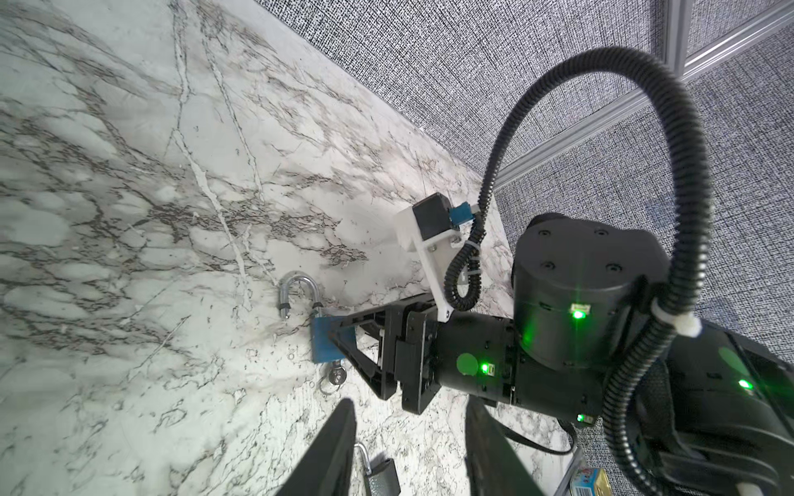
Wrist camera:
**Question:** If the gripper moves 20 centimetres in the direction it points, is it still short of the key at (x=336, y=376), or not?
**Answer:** no

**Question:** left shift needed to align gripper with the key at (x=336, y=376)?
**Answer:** yes

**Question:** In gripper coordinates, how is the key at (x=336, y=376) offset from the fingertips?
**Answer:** left: 6.8 centimetres; down: 13.1 centimetres; forward: 13.0 centimetres

